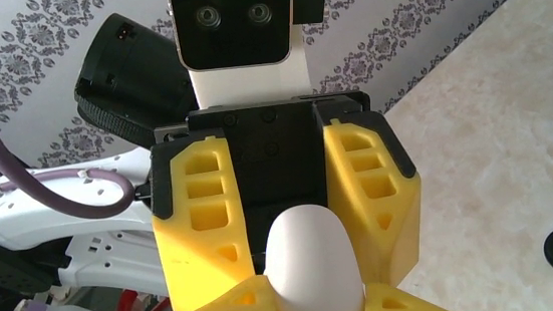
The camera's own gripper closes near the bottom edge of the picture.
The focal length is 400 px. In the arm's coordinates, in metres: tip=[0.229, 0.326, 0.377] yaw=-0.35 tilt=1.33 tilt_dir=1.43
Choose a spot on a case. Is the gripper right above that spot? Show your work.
Case: at (311, 297)
Spot straight below the gripper: (324, 304)
Error right in the image: about 0.008 m (measured parallel to the ground, though from here the point appears left of the landing spot)
Error up in the image: about -0.007 m
Image right, in the arm's axes = (cos(yaw), sin(yaw)) = (cos(-0.35), sin(-0.35)) = (0.939, -0.343)
Image up, in the arm's axes = (-sin(yaw), cos(yaw)) = (0.343, 0.939)
Move = error right * image right + error up * image up = 0.008 * (0.939, -0.343) + (-0.007) * (0.343, 0.939) = (0.005, -0.009) m
Goal = tip + move = (0.229, 0.326) + (0.005, -0.009) = (0.234, 0.317) m
Distance to move = sqrt(0.005^2 + (-0.009)^2) = 0.010 m
Lined up (within 0.02 m)? 0.010 < 0.02, so yes
